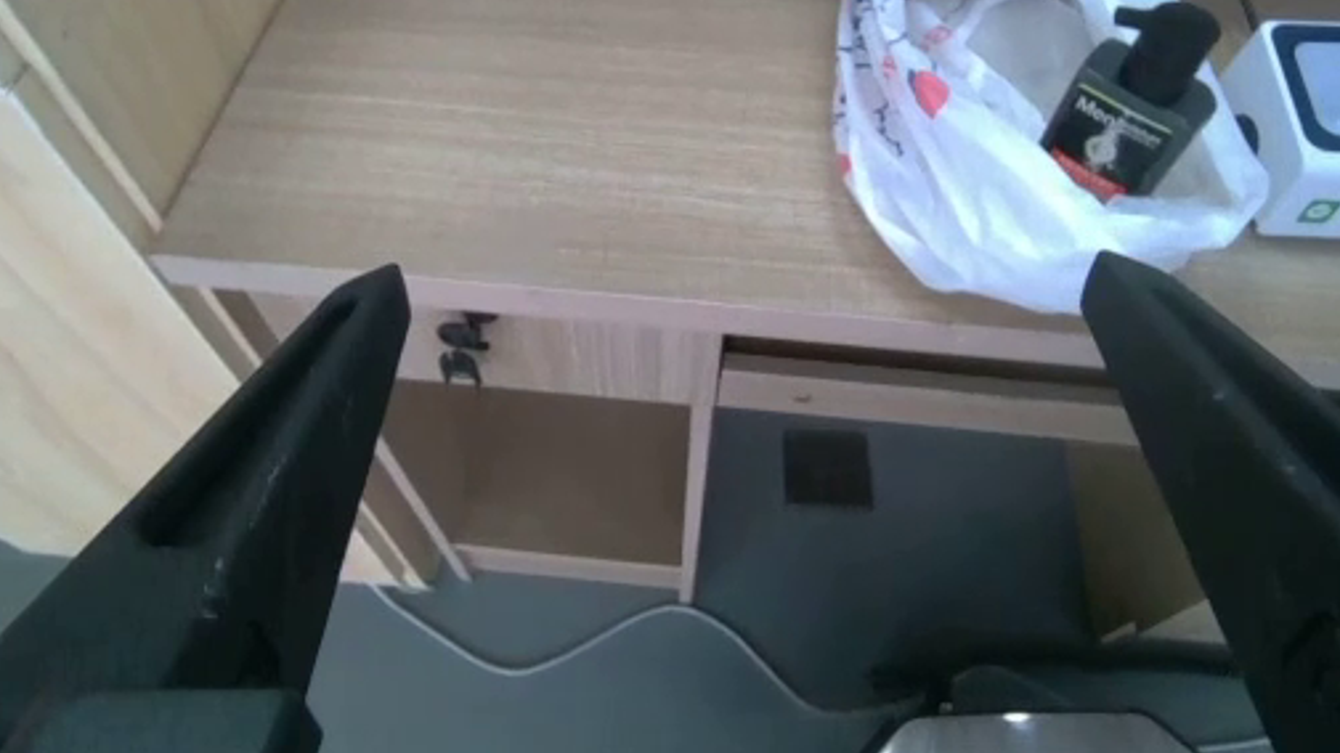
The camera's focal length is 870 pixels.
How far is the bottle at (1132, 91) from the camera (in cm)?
39.4
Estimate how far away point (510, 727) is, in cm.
99.7
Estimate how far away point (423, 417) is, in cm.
82.8
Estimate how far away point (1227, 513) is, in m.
0.096
